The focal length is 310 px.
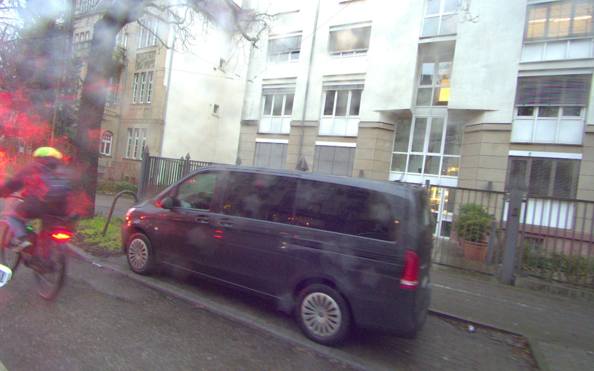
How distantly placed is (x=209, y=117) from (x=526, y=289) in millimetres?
23984

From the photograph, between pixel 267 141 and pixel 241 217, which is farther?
pixel 267 141

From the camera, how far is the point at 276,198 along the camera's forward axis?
3599mm

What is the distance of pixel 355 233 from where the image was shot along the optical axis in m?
3.19

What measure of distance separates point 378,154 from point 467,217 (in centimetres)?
547

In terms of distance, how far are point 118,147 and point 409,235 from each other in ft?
83.6

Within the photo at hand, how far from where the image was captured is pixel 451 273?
7010 mm

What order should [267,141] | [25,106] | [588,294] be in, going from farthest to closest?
[25,106]
[267,141]
[588,294]

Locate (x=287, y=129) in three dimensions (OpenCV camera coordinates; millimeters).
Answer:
(-584, -3388, 16662)

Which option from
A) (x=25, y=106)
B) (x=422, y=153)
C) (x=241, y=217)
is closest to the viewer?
(x=241, y=217)

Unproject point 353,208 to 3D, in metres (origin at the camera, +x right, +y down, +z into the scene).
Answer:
(0.59, 0.15, 3.29)

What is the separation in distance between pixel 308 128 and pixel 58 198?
13.3 m

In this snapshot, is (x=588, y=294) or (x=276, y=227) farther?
(x=588, y=294)

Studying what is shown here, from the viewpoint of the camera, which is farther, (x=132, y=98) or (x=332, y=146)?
(x=132, y=98)

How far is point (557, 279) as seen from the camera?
7530 mm

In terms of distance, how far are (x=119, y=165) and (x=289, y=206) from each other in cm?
2381

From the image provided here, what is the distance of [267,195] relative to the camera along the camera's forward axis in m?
3.89

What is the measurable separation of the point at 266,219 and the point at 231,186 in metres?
0.73

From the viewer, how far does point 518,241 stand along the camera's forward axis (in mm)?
6644

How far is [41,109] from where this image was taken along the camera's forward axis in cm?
1858

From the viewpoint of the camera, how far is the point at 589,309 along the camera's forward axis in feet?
18.4

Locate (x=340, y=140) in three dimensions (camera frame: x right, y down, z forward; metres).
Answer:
(2.07, -2.51, 14.94)

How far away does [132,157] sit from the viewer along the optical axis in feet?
74.4
